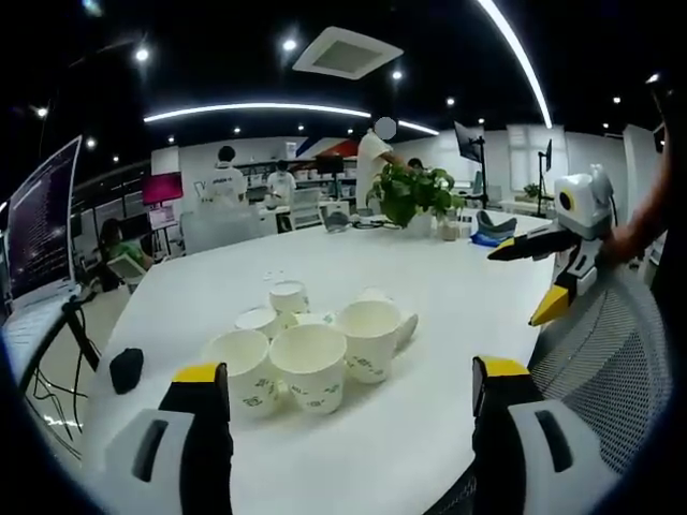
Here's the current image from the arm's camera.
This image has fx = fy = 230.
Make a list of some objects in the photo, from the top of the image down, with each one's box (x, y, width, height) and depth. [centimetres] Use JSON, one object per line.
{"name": "black computer monitor", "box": [454, 121, 27, 42], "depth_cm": 185.1}
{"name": "black computer monitor", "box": [316, 156, 28, 19], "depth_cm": 403.6}
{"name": "green potted plant", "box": [366, 163, 99, 66], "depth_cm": 79.1}
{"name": "green potted plant", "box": [523, 183, 16, 19], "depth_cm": 300.4}
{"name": "white paper cup", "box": [269, 280, 40, 33], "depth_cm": 30.4}
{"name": "white paper cup", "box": [336, 300, 65, 83], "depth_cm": 24.5}
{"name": "white paper cup", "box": [235, 306, 62, 33], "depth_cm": 24.5}
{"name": "white paper cup", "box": [269, 324, 78, 90], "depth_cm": 22.4}
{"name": "white paper cup", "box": [203, 329, 75, 87], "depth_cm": 17.4}

